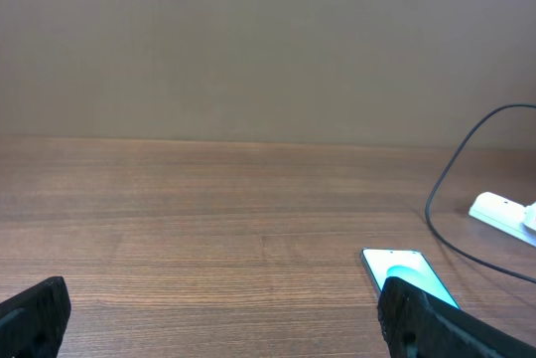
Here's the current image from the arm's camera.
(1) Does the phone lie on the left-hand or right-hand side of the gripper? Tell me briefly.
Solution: Right, no doubt.
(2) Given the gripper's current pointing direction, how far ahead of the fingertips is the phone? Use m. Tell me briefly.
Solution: About 0.203 m along the axis.
